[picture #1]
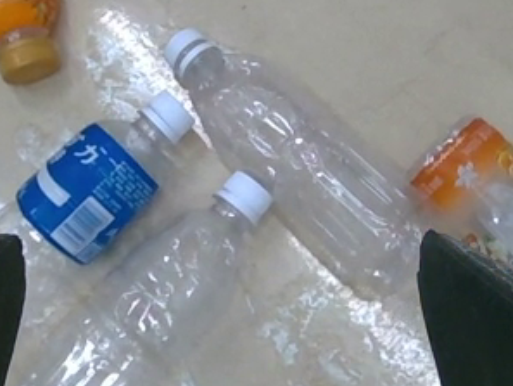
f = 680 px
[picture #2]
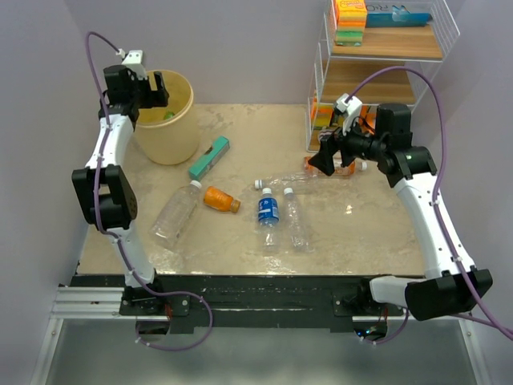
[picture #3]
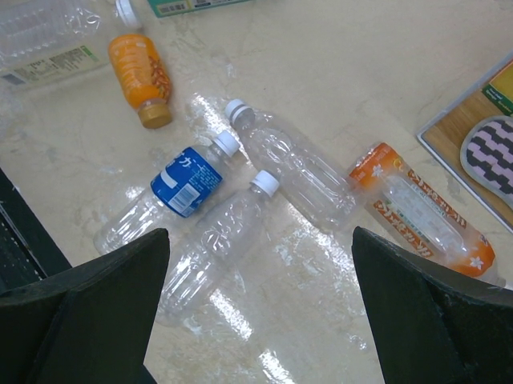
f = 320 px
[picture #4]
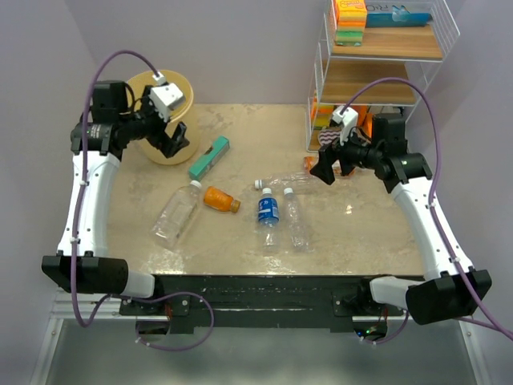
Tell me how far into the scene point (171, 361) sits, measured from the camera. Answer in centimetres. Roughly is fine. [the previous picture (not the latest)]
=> 39
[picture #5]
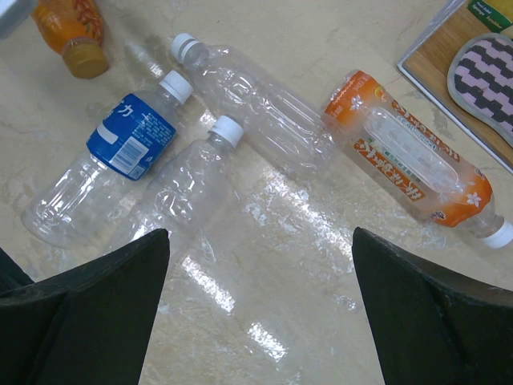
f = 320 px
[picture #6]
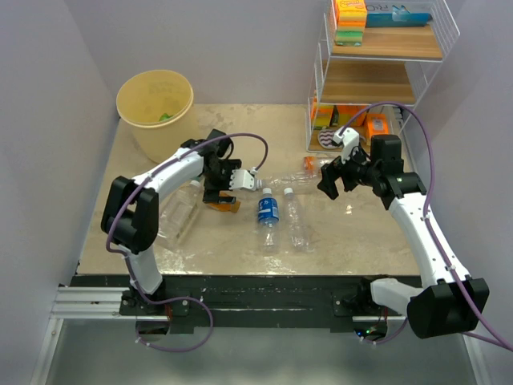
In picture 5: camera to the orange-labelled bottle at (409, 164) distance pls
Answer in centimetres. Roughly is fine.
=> 29
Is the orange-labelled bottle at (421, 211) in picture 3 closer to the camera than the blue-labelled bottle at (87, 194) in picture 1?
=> Yes
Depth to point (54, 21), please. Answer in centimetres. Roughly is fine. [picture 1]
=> 47
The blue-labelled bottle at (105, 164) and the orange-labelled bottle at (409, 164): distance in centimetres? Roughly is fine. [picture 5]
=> 29
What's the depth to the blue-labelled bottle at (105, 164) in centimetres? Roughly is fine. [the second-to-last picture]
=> 30
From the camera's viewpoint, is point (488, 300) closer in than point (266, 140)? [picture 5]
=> Yes
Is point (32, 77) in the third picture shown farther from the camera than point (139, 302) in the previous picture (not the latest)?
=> Yes
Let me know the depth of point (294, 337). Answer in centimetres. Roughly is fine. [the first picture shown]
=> 43
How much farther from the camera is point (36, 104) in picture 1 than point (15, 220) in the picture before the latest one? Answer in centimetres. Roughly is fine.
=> 12
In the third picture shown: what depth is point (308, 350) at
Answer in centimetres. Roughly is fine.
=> 38
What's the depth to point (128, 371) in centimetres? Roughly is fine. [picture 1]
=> 41
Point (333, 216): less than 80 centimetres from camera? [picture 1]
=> Yes
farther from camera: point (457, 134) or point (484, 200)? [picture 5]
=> point (457, 134)
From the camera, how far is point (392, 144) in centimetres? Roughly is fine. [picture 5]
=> 29
